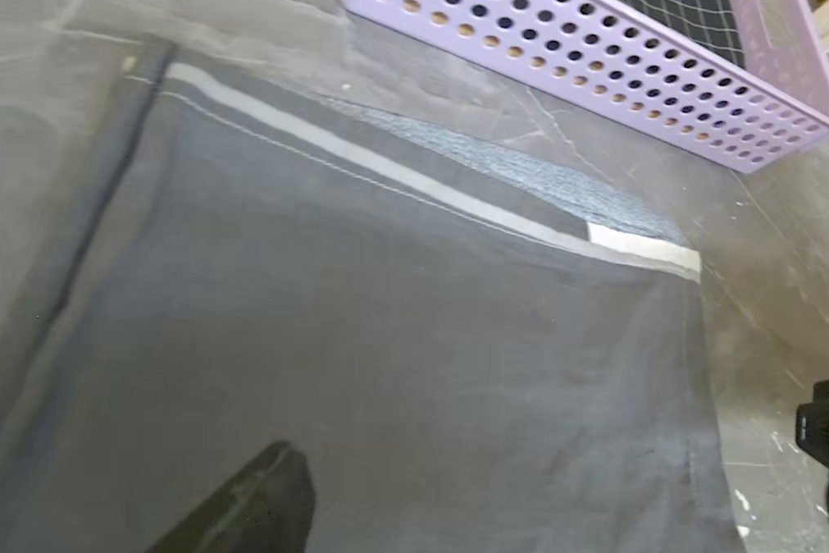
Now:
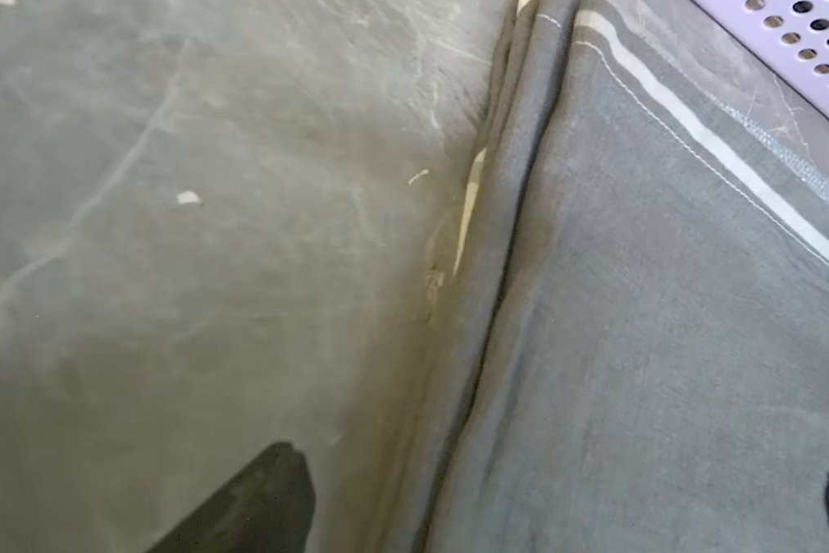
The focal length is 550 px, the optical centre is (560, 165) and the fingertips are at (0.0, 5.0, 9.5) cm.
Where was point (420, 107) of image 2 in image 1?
[60, 194]
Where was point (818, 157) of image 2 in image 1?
[584, 148]
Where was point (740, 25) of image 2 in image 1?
[466, 50]
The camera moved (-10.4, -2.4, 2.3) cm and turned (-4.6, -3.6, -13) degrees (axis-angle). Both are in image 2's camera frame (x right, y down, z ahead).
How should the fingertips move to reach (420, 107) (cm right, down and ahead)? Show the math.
Match in image 1: (60, 194)
Lens distortion: small
Corrected for the turn = (60, 194) rotated by (4.6, 3.6, 13) degrees = (127, 46)
Shift in x = 127 - 420 = -293 px
Pixels from centre = 127 - 560 = -433 px
Depth = (focal length × move right - pixels from centre × move ahead) / shift = (550 × (-10.4) - (-433) × 2.3) / (-293) = (-5720 - (-995.9)) / (-293) = -4724.1 / (-293) = 16.1 cm
Right of the camera = (x - centre x) × depth / focal length = (420 - 560) × 16.1 / 550 = -4.1 cm
Down from the camera = (y - centre y) × depth / focal length = (107 - 165) × 16.1 / 550 = -1.7 cm
Offset = (right, down, depth) - fingertips = (-4.1, -1.7, 16.1) - (0.0, 5.0, 9.5) = (-4.1, -6.7, 6.6) cm
Would closing now pinch that exact spot? no
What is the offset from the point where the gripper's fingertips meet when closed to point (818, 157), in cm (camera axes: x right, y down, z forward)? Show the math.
Match in image 1: (584, 148)
Lens distortion: small
Corrected for the turn = (584, 148) rotated by (4.6, 3.6, 13) degrees = (627, 114)
Shift in x = 627 - 818 = -191 px
Pixels from centre = 627 - 560 = 67 px
Depth = (focal length × move right - pixels from centre × move ahead) / shift = (550 × (-10.4) - 67 × 2.3) / (-191) = (-5720 - 154.1) / (-191) = -5874.1 / (-191) = 30.8 cm
Right of the camera = (x - centre x) × depth / focal length = (818 - 560) × 30.8 / 550 = 14.4 cm
Down from the camera = (y - centre y) × depth / focal length = (157 - 165) × 30.8 / 550 = -0.4 cm
Offset = (right, down, depth) - fingertips = (14.4, -0.4, 30.8) - (0.0, 5.0, 9.5) = (14.4, -5.4, 21.3) cm
Would closing now pinch that exact spot? no
